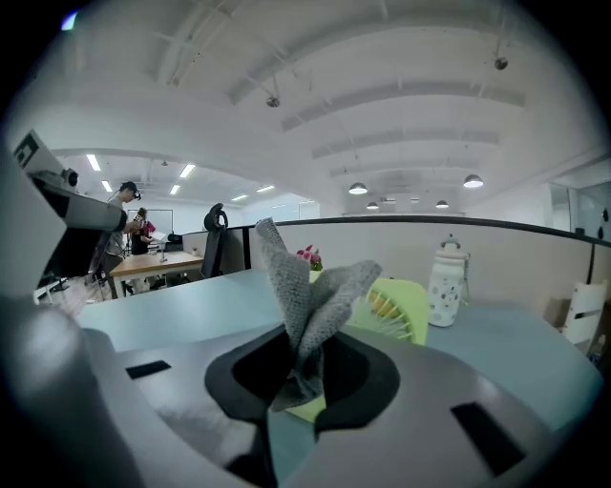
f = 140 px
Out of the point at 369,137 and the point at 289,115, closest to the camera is the point at 289,115.
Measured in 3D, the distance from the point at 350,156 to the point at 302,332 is 16 feet.
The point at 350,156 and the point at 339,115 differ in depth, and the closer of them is the point at 339,115.
